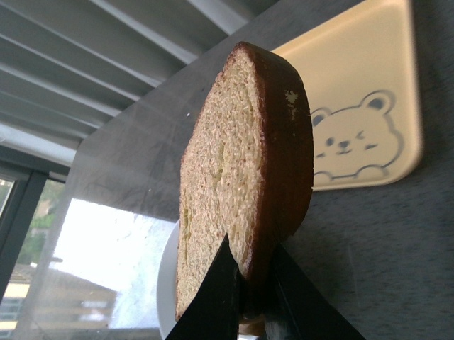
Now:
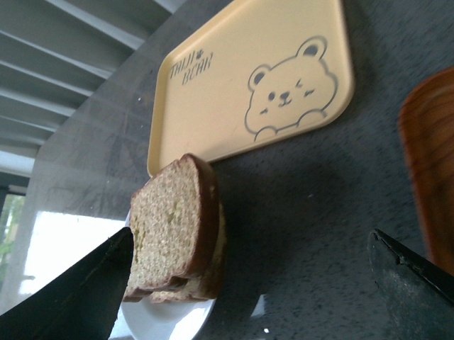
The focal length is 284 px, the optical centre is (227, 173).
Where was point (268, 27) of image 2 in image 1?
[331, 70]
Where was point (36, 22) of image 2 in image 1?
[101, 32]
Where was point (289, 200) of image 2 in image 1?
[340, 250]
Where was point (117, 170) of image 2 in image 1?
[160, 180]
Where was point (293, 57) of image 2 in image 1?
[356, 107]
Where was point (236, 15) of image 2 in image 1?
[297, 51]
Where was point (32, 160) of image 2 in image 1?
[74, 151]
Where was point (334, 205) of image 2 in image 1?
[388, 265]
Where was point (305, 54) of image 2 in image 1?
[369, 106]
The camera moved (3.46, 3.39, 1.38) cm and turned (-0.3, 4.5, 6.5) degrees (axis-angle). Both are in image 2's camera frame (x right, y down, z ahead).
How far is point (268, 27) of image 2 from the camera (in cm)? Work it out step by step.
In image 1: (331, 70)
Lens distortion: small
Without the rotation = (331, 70) rotated by (0.3, -4.5, -6.5) degrees = (295, 61)
Parallax in y = 61 − 27 = 34 px
Pixels from centre = 61 − 173 = -112 px
Depth = (focal length × move down − pixels from centre × move ahead) ÷ parallax = (284 × 3.39 − (-112) × 1.38) ÷ 34 = (962.76 − (-154.56)) ÷ 34 = 1117.32 ÷ 34 = 32.9 cm
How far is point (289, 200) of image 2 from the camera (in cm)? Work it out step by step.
In image 1: (340, 250)
Lens distortion: small
Without the rotation = (340, 250) rotated by (0.3, -4.5, -6.5) degrees = (322, 235)
Parallax in y = 235 − 200 = 35 px
Pixels from centre = 235 − 173 = 62 px
Depth = (focal length × move down − pixels from centre × move ahead) ÷ parallax = (284 × 3.39 − 62 × 1.38) ÷ 35 = (962.76 − 85.56) ÷ 35 = 877.2 ÷ 35 = 25.1 cm
